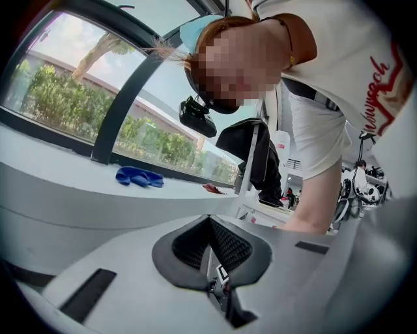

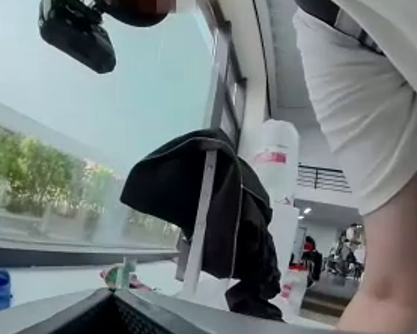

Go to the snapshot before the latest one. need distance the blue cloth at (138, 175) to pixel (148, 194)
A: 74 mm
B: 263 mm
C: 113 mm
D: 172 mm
C

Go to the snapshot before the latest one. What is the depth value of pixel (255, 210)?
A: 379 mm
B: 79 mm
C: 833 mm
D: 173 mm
A

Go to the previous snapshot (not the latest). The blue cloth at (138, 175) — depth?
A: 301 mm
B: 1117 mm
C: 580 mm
A

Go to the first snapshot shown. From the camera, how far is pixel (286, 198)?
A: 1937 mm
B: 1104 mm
A

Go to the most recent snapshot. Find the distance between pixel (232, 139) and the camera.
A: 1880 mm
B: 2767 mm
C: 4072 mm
B

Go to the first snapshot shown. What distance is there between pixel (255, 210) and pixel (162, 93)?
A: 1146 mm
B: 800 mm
B

